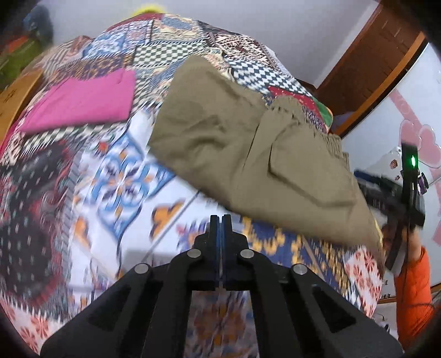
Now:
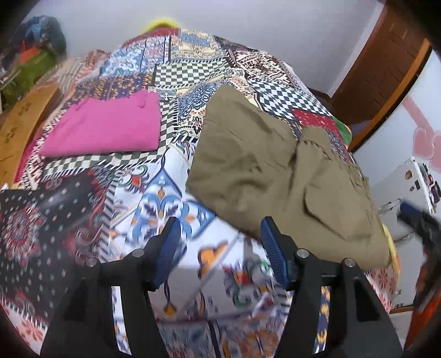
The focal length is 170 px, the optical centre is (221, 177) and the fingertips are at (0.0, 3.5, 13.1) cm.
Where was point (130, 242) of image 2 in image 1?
[88, 203]
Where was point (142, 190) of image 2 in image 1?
[106, 154]
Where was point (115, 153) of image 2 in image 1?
[88, 124]
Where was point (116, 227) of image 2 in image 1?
[80, 192]
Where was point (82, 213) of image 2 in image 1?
[50, 178]
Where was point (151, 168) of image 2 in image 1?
[118, 134]
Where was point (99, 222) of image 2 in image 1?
[64, 186]
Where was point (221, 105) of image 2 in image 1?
[188, 71]
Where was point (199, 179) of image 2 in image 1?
[160, 139]
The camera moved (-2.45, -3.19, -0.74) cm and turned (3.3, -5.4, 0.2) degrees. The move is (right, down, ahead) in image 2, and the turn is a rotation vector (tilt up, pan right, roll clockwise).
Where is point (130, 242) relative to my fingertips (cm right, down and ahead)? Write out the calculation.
Same point in image 1: (88, 203)
Lens distortion: too large to triangulate
Depth ≈ 14.2 cm
Right of the camera ≈ -9.0 cm
Down from the camera ≈ 6.5 cm
Offset = (right, down, depth) − fingertips = (-9.0, 6.5, 14.2) − (0.0, 3.5, 13.1) = (-9.0, 3.0, 1.1) cm
Between the fingers? no
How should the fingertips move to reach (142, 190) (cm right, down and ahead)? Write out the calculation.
Same point in image 1: (106, 154)
Lens distortion: too large to triangulate
Depth ≈ 19.1 cm
Right of the camera ≈ -9.6 cm
Down from the camera ≈ 1.6 cm
Offset = (right, down, depth) − fingertips = (-9.6, 1.6, 19.1) − (0.0, 3.5, 13.1) = (-9.6, -1.9, 6.0) cm
Between the fingers? no
